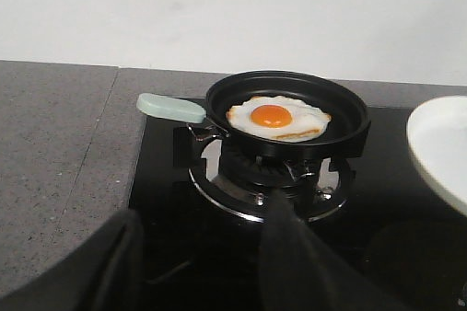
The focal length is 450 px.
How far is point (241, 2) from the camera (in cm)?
66.8
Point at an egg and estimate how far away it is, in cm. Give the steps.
Location: (277, 118)
Endpoints: (229, 111), (327, 125)
Apparent size = √((327 - 229)² + (125 - 111)²) = 99 px
Physical size ≈ 10.1 cm
Depth = focal length × physical size / apparent size = 450 × 10.1 / 99 = 45.9 cm
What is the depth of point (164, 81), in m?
0.689
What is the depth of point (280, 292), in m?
0.107
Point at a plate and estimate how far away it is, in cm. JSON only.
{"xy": [455, 132], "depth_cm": 38.3}
